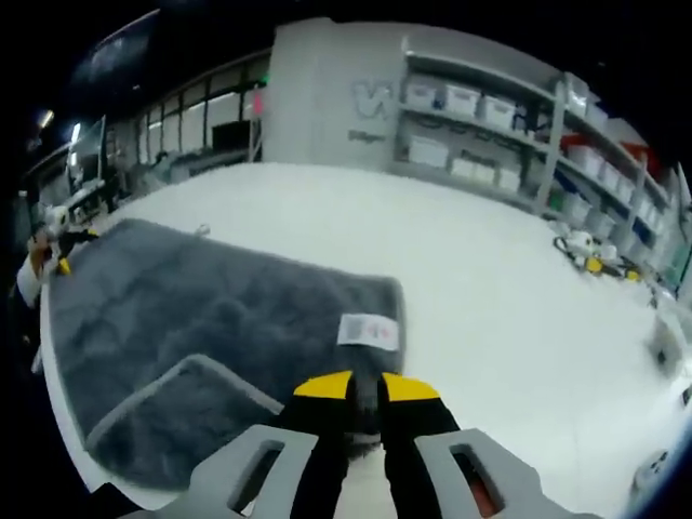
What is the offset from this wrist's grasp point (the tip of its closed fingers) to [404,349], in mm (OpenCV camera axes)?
(27, 13, 55)

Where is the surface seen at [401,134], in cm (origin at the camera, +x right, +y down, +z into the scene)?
(46.6, -150.2, 221.0)

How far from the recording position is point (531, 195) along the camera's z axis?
6.776ft

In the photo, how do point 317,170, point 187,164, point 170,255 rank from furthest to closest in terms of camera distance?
1. point 187,164
2. point 317,170
3. point 170,255

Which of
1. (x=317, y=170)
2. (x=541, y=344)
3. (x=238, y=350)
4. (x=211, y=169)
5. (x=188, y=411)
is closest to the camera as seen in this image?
(x=188, y=411)

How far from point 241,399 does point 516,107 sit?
304.8 cm

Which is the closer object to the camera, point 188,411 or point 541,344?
point 188,411

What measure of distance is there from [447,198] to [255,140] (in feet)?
8.541

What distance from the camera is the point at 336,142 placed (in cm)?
241.3

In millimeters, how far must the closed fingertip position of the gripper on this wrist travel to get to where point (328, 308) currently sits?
95

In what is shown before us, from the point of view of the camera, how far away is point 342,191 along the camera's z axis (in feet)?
1.956

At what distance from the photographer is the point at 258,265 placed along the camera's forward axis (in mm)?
258

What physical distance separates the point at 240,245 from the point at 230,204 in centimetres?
22.5

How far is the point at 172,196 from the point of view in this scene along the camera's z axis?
20.93 inches

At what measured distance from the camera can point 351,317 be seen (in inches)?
7.90

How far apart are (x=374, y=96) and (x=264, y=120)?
4.516 ft

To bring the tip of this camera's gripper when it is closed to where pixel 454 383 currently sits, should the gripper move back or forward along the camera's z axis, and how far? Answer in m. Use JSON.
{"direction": "forward", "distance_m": 0.031}

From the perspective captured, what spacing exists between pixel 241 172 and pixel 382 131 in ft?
6.542

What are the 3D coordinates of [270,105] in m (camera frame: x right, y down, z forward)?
(-1.095, -2.007, 2.114)

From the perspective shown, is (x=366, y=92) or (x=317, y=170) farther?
(x=366, y=92)

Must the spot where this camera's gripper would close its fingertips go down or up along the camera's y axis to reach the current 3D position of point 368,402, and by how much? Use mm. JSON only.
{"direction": "down", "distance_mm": 36}

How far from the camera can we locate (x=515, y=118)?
1612mm

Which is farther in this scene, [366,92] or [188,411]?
[366,92]

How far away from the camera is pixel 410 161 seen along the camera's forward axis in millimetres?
2040

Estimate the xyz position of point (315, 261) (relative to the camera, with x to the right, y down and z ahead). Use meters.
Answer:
(-0.057, -0.010, 0.289)

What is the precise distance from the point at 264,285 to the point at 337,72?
285.3 centimetres

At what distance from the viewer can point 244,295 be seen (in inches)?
8.33
